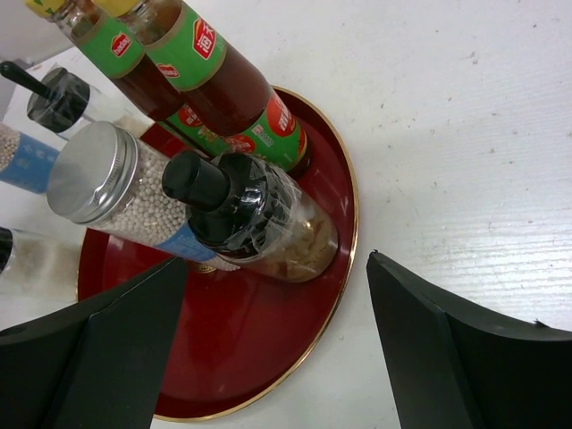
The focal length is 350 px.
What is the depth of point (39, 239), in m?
0.349
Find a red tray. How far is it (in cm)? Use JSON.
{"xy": [248, 326], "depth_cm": 28.1}
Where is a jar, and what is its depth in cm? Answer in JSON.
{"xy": [104, 187], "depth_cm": 17.5}
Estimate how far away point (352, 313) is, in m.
0.253
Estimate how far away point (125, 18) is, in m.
0.167
